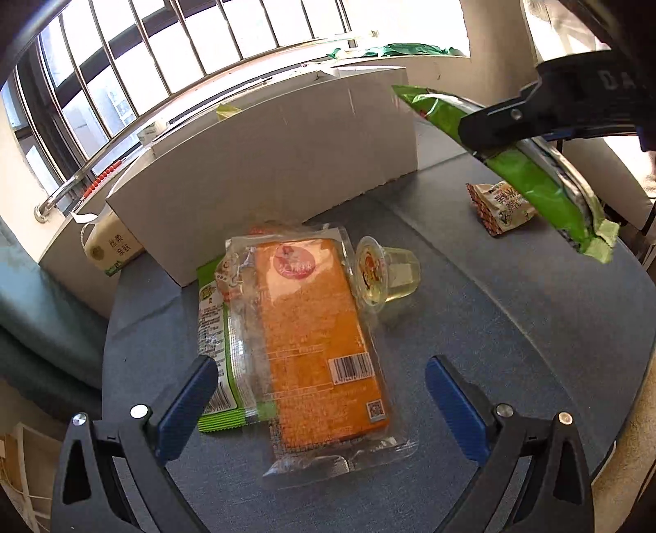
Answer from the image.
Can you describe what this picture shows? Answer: A robot gripper faces a dark round surface holding several packaged snacks and a small clear cup, while another black gripper holds a green packet near a bright, barred window.
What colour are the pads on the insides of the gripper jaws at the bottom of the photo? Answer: The pads on the gripper jaws are dark blue.
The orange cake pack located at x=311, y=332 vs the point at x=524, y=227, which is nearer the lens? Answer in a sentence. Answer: From the camera's viewpoint, the closer of the orange cake pack located at x=311, y=332 and the point at x=524, y=227 is the orange cake pack located at x=311, y=332.
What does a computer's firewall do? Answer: Filters network traffic to block unwanted connections
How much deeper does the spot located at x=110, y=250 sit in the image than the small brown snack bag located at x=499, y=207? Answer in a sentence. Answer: From the viewpoint, the spot located at x=110, y=250 is farther than the small brown snack bag located at x=499, y=207 by approximately 104 mm.
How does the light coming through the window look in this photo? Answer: Very bright and overexposed
